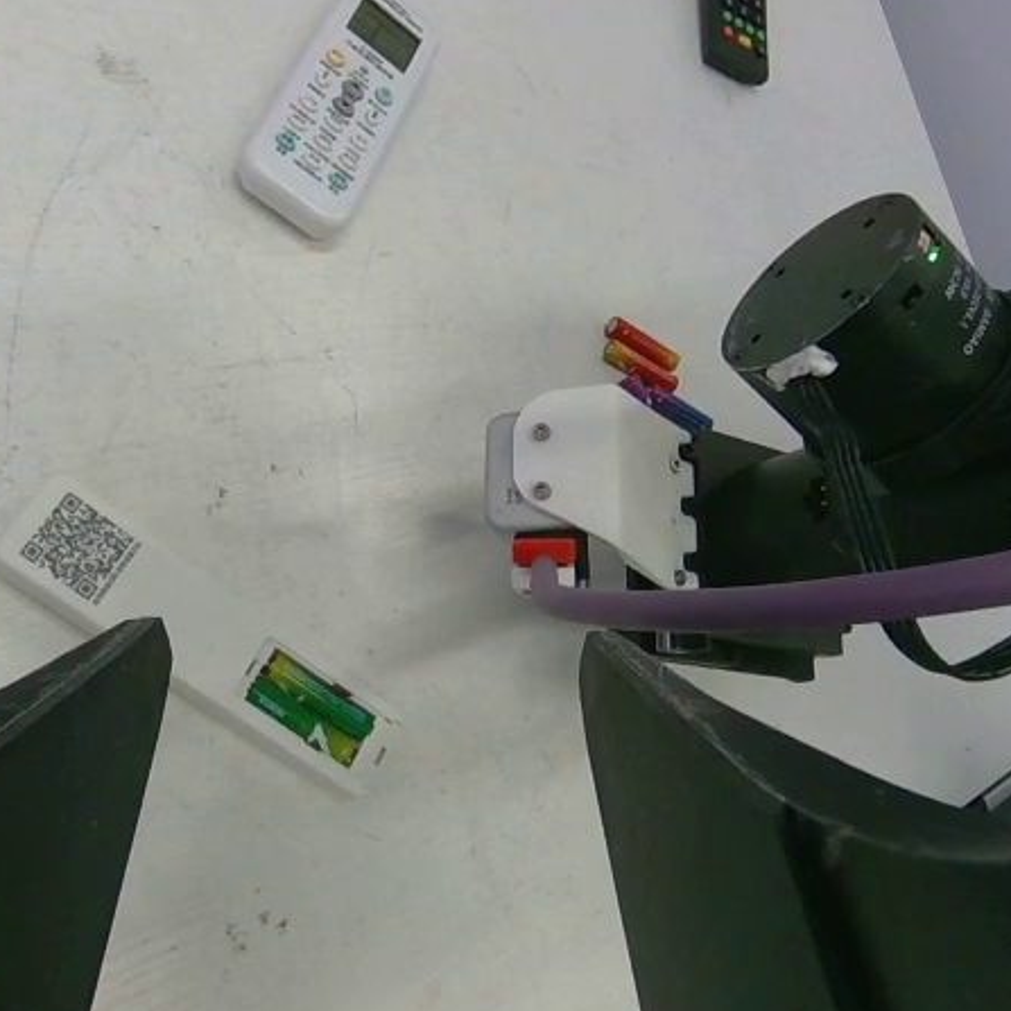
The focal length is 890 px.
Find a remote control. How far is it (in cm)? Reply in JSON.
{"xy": [322, 139], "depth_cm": 35.6}
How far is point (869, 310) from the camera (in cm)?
20.1
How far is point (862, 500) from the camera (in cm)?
24.0
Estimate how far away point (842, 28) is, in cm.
63.5
